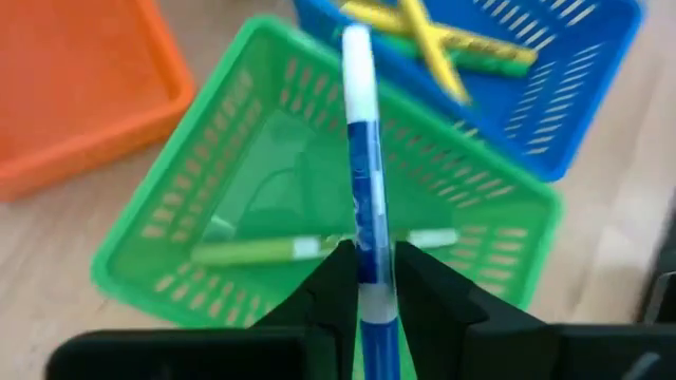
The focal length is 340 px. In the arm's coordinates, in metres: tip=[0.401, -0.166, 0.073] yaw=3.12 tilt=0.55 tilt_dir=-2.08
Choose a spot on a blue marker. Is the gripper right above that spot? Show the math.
Blue marker: pixel (364, 190)
Going straight down, the gripper lands at: (372, 253)
Offset right in the picture: about -0.006 m
Offset up in the picture: about 0.018 m
Picture right, in the arm's axes = (cos(yaw), sin(yaw)) = (cos(3.12), sin(3.12)) = (-1.000, 0.022)
Picture up, in the arm's axes = (-sin(yaw), cos(yaw)) = (-0.022, -1.000)
Move = offset right * picture right + offset up * picture up = -0.006 * (-1.000, 0.022) + 0.018 * (-0.022, -1.000) = (0.006, -0.018) m
Target = tip + move = (0.401, -0.166) + (0.006, -0.018) = (0.407, -0.184) m
Length of the move = sqrt(0.006^2 + (-0.018)^2) = 0.019 m
Lined up (within 0.02 m)? 0.019 < 0.02, so yes
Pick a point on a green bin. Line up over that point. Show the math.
Green bin: pixel (170, 215)
Going straight down, the gripper lands at: (372, 253)
Offset right in the picture: about -0.067 m
Offset up in the picture: about 0.014 m
Picture right, in the arm's axes = (cos(yaw), sin(yaw)) = (cos(3.12), sin(3.12)) = (-1.000, 0.022)
Picture up, in the arm's axes = (-sin(yaw), cos(yaw)) = (-0.022, -1.000)
Move = offset right * picture right + offset up * picture up = -0.067 * (-1.000, 0.022) + 0.014 * (-0.022, -1.000) = (0.067, -0.015) m
Target = tip + move = (0.401, -0.166) + (0.067, -0.015) = (0.468, -0.181) m
Length of the move = sqrt(0.067^2 + (-0.015)^2) = 0.069 m
Lined up before moving (within 0.02 m)? 0.069 >= 0.02, so no
